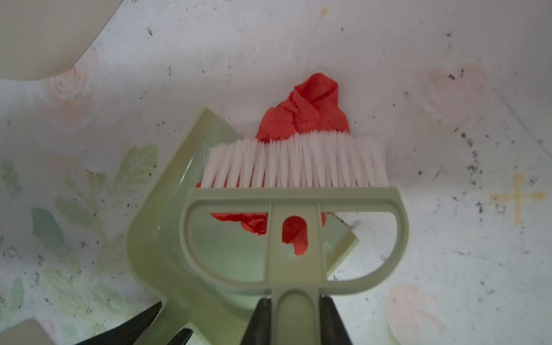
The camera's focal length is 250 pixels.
The green brush located at [294, 164] appears at a camera distance of 126 mm.
The depth of the dustpan located at [164, 227] is 188 mm.
The red scrap located at [308, 110] appears at a camera distance of 147 mm.
As far as I can tell, pixel [471, 175] is 132 mm from the camera.
Pixel [470, 81] sits 127 mm from the camera.
As the crow flies, the green brush located at [294, 164] to the red scrap located at [308, 110] is 39 mm.
Of pixel [105, 225] and pixel [449, 145], the camera is closer to pixel [449, 145].
Measured from the camera, pixel [382, 72] is 141 mm away.
